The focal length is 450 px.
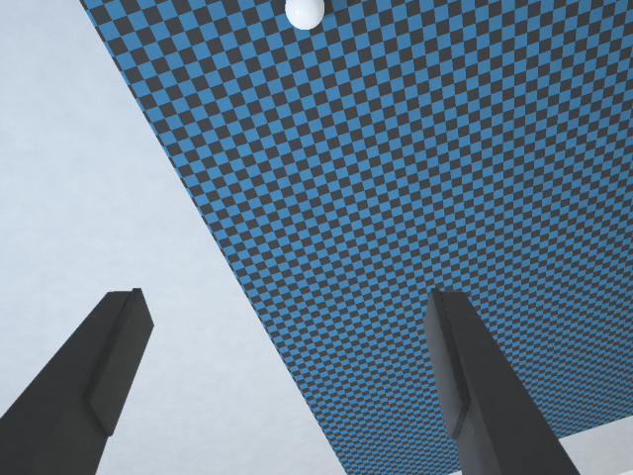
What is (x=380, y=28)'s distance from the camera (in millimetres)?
386

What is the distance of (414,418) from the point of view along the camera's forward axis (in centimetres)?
80.0

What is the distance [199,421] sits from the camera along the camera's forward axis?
222.2 centimetres

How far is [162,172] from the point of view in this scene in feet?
4.562

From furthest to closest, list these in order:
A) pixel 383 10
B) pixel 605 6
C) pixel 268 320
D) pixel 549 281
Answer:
pixel 549 281 > pixel 268 320 > pixel 605 6 > pixel 383 10

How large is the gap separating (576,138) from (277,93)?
332 millimetres

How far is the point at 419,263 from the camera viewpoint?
567mm

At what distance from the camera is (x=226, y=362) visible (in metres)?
1.991

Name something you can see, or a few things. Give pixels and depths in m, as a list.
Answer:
- ball (305, 13): 0.340 m

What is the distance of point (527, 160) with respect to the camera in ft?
1.640

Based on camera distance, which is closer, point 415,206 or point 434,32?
point 434,32

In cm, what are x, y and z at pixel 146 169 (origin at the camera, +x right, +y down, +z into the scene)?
(-51.8, -20.7, 137.5)

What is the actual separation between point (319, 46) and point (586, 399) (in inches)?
33.91

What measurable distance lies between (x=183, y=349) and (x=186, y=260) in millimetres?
487

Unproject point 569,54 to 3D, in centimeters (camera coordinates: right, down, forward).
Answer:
(24.3, -17.5, 43.2)

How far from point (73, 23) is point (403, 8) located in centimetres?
104.6

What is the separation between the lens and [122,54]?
14.26 inches

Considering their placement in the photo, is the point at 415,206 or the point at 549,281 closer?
the point at 415,206
